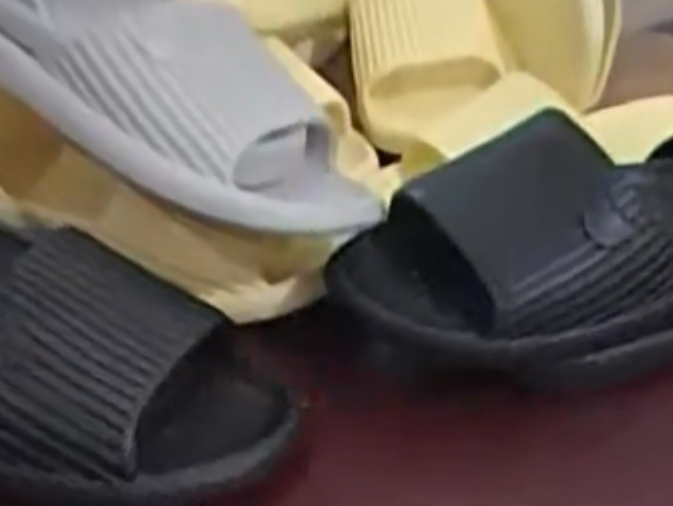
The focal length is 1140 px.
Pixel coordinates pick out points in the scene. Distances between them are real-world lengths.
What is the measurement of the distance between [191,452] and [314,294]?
12.3 centimetres

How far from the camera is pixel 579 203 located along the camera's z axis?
519 mm

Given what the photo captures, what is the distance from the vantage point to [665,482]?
1.929 feet

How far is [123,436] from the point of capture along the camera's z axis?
474mm

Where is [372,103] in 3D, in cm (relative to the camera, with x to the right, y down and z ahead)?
(2.5, -10.0, 77.8)

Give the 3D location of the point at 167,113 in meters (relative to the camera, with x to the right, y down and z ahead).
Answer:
(-0.077, -0.064, 0.539)

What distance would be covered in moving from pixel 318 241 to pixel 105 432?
0.485ft

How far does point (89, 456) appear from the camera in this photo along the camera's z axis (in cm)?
47.4

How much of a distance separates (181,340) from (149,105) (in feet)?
0.390

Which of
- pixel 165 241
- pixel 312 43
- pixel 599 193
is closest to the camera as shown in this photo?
pixel 599 193

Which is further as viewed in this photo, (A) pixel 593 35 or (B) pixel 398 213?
(A) pixel 593 35

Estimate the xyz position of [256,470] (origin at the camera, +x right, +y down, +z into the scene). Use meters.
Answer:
(-0.032, 0.088, 0.460)

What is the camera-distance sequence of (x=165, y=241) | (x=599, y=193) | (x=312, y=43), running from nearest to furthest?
1. (x=599, y=193)
2. (x=165, y=241)
3. (x=312, y=43)

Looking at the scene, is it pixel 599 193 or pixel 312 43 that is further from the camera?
pixel 312 43

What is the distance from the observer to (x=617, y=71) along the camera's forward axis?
0.875 m

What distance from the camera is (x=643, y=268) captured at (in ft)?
1.714

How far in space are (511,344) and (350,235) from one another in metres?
0.096

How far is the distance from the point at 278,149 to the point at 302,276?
6.9 cm

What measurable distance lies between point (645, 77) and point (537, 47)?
0.091 meters

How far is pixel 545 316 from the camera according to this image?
0.517 metres

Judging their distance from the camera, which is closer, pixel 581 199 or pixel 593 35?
pixel 581 199

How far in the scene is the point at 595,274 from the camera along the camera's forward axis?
1.702 ft

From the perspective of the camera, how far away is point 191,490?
18.39 inches
